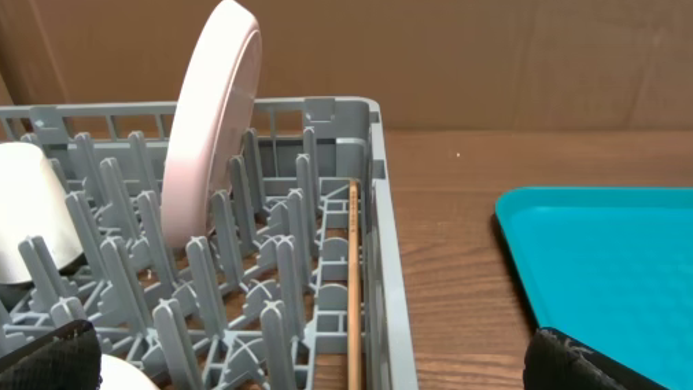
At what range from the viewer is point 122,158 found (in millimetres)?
453

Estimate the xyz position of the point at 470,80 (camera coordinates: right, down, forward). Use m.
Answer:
(0.157, -0.147, 0.580)

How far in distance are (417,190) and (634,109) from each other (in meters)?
0.330

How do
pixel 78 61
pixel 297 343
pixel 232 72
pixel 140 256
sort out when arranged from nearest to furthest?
pixel 232 72, pixel 297 343, pixel 140 256, pixel 78 61

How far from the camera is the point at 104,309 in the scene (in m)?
0.304

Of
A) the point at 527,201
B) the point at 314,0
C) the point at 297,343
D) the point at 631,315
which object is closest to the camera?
the point at 297,343

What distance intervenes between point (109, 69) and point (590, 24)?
25.19 inches

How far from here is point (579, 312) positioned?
1.081 ft

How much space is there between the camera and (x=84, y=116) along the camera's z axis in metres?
0.431

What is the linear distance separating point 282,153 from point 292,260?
0.724 ft

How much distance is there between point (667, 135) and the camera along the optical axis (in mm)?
587

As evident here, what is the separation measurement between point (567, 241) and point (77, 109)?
48.1cm

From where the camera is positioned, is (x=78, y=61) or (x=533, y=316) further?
(x=78, y=61)

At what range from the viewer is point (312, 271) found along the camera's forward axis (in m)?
0.338

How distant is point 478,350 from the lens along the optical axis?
0.993 feet

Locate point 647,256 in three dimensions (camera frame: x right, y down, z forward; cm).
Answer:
(24.5, 5.0, 38.0)

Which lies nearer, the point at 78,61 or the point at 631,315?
the point at 631,315

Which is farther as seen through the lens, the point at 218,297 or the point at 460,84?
the point at 460,84

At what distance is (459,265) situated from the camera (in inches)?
14.82

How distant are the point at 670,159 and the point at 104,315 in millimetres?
598

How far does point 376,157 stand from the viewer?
320mm

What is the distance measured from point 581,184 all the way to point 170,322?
1.440 feet

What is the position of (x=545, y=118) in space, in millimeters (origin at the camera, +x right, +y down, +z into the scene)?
(261, -100, 602)
